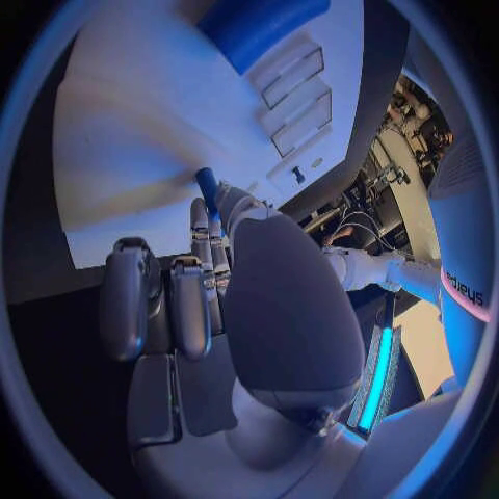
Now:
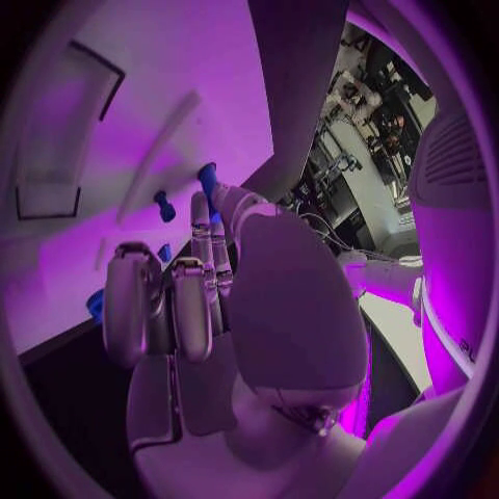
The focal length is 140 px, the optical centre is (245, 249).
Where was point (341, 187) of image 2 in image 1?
[388, 198]
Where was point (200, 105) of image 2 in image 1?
[329, 130]
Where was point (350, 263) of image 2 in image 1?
[391, 261]
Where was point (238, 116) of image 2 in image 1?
[338, 137]
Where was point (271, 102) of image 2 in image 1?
[352, 130]
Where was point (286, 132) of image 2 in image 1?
[354, 146]
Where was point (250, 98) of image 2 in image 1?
[345, 129]
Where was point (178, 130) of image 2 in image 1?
[319, 138]
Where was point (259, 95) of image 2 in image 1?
[349, 127]
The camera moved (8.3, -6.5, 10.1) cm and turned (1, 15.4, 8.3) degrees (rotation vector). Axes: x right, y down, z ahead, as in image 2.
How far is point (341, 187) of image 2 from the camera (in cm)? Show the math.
Same point in image 1: (388, 198)
Lens distortion: too large to triangulate
Depth by eye ≈ 119.3 cm
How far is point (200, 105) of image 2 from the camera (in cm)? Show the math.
Same point in image 1: (329, 130)
Lens distortion: too large to triangulate
Depth by eye ≈ 7.2 cm
